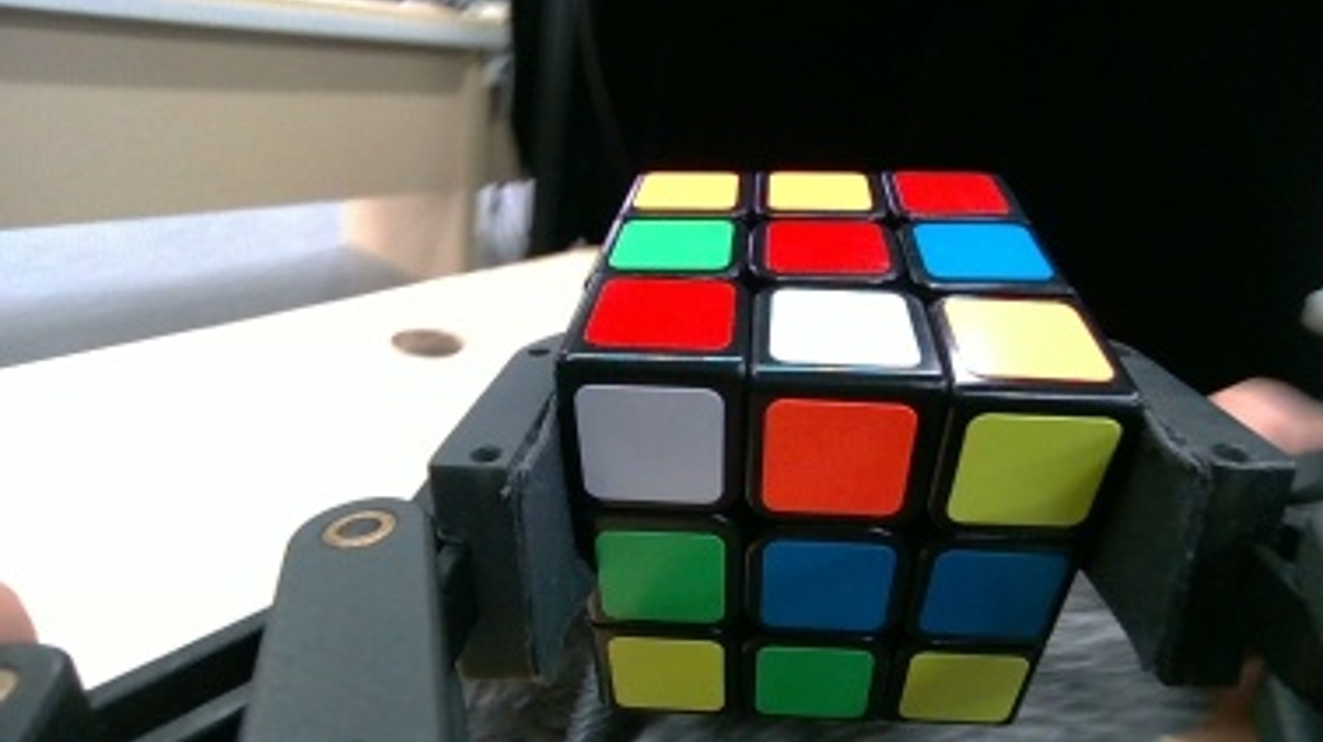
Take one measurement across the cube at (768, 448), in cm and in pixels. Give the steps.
Real span ≈ 6.2 cm
Opposite edges: (565, 448), (1125, 448)
Span in the image = 1125 - 565 = 560 px
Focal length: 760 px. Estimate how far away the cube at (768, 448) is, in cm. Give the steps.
Depth = focal length × real span / span in the image = 760 × 6.2 / 560 = 8.4 cm
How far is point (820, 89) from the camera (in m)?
1.27
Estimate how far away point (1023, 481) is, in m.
0.09
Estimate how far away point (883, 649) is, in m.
0.10
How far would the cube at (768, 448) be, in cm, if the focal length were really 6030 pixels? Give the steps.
Depth = focal length × real span / span in the image = 6030 × 6.2 / 560 = 66.8 cm
